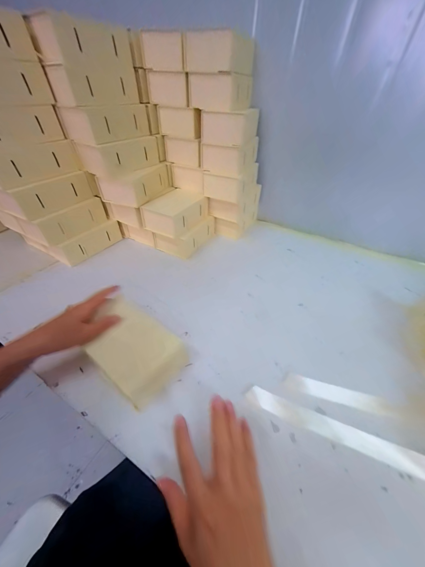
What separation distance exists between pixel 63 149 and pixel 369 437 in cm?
75.1

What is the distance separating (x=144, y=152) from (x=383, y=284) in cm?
66.5

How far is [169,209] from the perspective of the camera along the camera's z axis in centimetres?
50.9

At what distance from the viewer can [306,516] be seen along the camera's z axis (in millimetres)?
231

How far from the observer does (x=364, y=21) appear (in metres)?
0.405

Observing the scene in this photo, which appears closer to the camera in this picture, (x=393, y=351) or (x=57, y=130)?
(x=393, y=351)

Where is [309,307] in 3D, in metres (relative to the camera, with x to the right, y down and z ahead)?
(0.208, 0.052, 0.456)

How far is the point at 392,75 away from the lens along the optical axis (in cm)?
43.0

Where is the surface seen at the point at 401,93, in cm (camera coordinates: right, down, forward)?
(39.4, -39.8, 44.6)

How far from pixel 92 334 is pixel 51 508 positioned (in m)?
0.433

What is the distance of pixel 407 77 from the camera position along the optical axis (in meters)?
0.426

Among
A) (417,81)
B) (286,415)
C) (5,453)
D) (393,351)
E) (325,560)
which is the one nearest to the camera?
(325,560)

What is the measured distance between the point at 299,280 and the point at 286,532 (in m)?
0.417

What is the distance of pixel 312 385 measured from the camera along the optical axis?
1.081 feet

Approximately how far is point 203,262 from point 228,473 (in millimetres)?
416

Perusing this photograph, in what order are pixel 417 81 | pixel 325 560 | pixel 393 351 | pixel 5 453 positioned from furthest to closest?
1. pixel 5 453
2. pixel 417 81
3. pixel 393 351
4. pixel 325 560

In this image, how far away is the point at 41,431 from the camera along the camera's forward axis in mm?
874

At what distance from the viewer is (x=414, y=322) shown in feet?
1.313

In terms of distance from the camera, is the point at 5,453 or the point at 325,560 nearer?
the point at 325,560

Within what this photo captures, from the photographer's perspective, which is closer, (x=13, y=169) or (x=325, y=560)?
(x=325, y=560)

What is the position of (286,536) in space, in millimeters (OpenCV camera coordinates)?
(77, 261, 220)

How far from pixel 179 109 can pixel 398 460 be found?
0.722 m

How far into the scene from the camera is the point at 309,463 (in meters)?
0.265
